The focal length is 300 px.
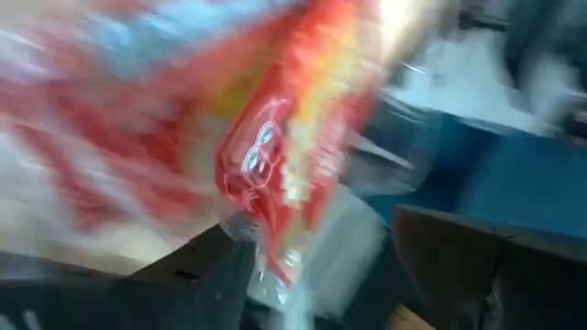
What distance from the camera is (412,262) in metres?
0.09

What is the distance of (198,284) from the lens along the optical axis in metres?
0.06

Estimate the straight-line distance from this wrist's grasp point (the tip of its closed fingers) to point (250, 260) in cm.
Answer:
3.0

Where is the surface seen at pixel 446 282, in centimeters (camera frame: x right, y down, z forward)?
(3.6, 2.7, 7.0)

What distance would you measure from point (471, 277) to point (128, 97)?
7.18 inches

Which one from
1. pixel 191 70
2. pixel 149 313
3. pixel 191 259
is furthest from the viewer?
pixel 191 70

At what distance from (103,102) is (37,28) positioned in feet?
0.14

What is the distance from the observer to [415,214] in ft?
0.28

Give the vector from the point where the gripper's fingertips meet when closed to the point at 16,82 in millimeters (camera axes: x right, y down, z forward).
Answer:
(-146, -60, 33)

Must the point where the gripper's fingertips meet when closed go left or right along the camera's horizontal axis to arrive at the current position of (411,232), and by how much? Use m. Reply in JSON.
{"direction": "right", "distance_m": 0.023}

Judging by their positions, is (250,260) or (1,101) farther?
(1,101)

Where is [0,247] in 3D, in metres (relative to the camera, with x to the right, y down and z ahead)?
(-0.167, 0.045, 0.166)

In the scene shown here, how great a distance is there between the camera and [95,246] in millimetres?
205

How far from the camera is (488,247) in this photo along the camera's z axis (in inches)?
2.44

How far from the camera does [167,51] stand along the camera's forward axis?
169mm

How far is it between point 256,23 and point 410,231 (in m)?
0.17

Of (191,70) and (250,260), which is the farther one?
(191,70)

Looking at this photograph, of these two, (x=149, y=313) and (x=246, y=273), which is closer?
(x=149, y=313)

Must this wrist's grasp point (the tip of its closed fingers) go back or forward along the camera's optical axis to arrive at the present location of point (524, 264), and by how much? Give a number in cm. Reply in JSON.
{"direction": "back", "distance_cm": 6.2}

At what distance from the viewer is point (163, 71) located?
0.17m

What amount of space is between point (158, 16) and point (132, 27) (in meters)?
0.01

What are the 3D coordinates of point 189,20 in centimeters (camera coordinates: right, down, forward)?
(-6.2, -8.5, 17.0)

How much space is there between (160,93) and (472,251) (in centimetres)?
17.7

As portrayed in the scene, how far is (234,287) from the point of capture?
3.17 inches

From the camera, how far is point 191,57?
0.18 meters

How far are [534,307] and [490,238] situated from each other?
2.1 centimetres

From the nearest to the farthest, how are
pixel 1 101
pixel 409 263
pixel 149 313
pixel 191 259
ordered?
pixel 149 313 → pixel 191 259 → pixel 409 263 → pixel 1 101
